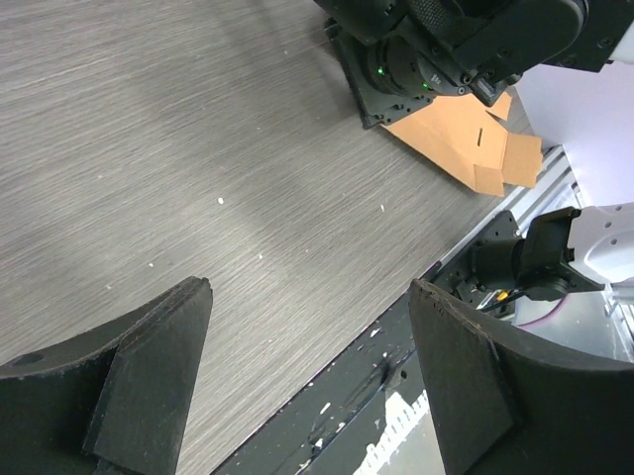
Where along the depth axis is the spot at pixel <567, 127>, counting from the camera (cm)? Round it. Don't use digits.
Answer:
sixty-four centimetres
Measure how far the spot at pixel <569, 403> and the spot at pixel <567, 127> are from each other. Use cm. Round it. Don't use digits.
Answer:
seventy-three centimetres
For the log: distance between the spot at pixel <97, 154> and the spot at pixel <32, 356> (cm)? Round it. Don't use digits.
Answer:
twenty-seven centimetres
